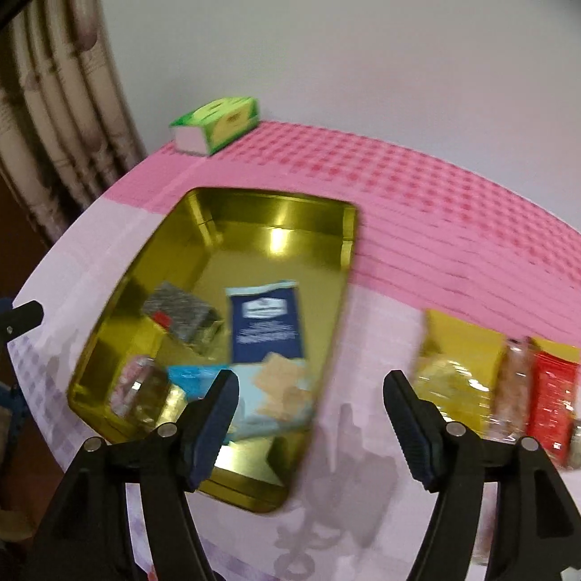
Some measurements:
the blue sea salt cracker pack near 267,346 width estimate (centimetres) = 5.1
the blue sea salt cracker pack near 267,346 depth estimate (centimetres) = 19.1
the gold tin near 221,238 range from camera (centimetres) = 27.0
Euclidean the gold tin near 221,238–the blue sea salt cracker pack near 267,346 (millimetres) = 140
